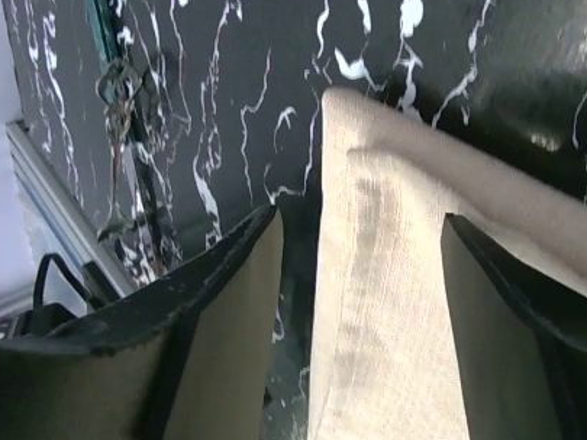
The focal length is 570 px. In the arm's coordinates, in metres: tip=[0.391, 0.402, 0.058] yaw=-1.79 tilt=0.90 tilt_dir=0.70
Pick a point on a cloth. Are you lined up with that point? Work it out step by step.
Cloth: at (387, 417)
Spot straight below the gripper: (415, 194)
Gap right in the image ≈ -0.022 m
Gap up in the image ≈ -0.112 m
Image right, in the arm's axes = (cos(yaw), sin(yaw)) = (cos(-1.79), sin(-1.79)) = (-0.217, -0.976)
Image up, in the arm's axes = (-sin(yaw), cos(yaw)) = (0.976, -0.217)
Move = gap right * image right + gap up * image up = -0.022 * (-0.217, -0.976) + (-0.112) * (0.976, -0.217) = (-0.105, 0.046) m
Target = tip + move = (0.391, 0.402) + (-0.105, 0.046) = (0.286, 0.448) m
Distance to move = sqrt((-0.105)^2 + 0.046^2) = 0.115 m
Lined up (within 0.02 m)? 0.115 >= 0.02, so no
